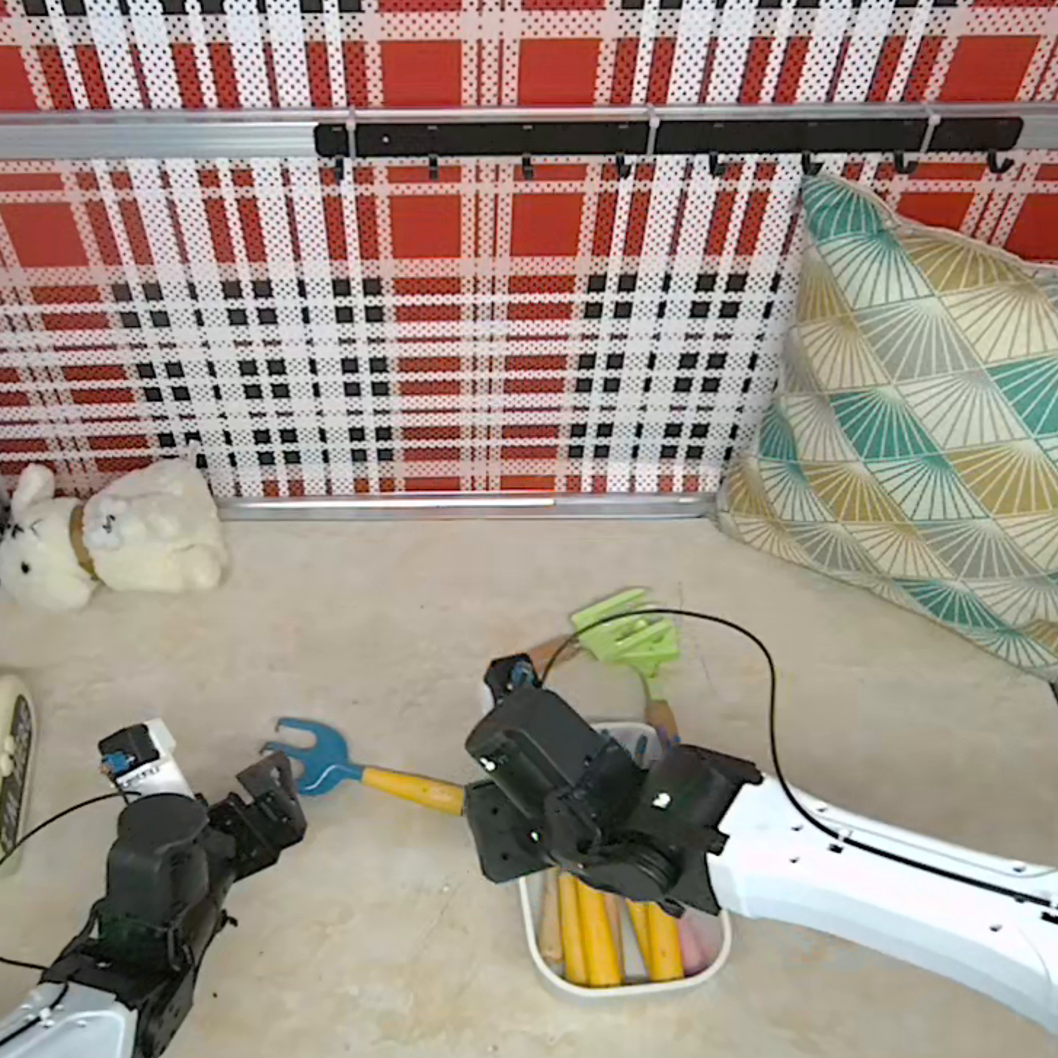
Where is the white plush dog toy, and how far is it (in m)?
(159, 526), 1.067 m
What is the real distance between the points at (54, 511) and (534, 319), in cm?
54.0
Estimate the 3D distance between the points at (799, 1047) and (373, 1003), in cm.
34.6
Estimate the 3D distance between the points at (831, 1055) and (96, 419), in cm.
97.6
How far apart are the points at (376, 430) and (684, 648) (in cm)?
42.9
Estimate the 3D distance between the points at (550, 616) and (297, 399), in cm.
37.2
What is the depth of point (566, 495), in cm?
128.8
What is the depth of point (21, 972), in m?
0.66
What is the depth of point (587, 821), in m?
0.61
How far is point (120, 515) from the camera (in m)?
1.08
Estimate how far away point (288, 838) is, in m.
0.82
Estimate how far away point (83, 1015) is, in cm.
60.1
